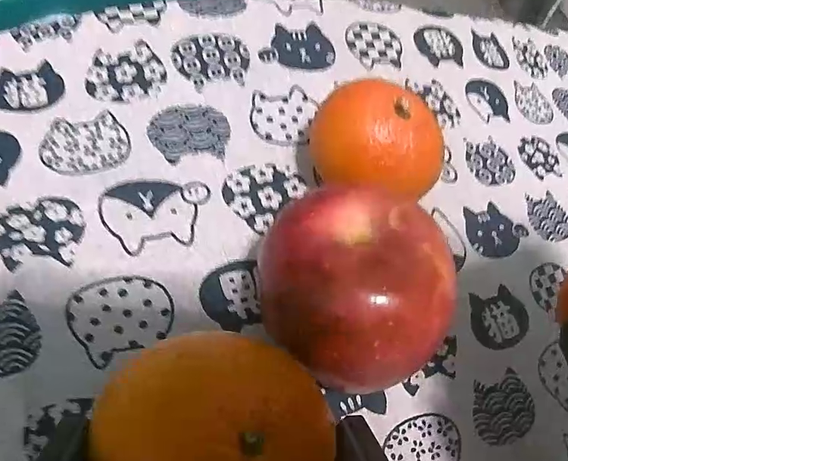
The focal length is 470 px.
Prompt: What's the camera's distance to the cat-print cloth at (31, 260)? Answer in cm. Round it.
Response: 16 centimeters

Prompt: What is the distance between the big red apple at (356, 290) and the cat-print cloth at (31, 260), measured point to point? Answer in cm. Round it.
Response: 12 centimeters

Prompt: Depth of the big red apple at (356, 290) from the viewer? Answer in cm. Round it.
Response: 13 centimeters

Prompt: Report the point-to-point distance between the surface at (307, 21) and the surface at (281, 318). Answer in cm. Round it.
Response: 20 centimeters

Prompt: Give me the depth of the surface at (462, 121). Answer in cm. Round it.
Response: 28 centimeters

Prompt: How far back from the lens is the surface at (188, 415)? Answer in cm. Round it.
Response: 9 centimeters

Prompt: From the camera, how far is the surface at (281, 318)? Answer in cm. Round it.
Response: 15 centimeters

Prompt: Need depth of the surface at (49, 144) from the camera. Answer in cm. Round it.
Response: 19 centimeters

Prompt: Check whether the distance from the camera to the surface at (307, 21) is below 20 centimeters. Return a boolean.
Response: False

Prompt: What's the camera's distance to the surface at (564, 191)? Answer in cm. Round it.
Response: 28 centimeters

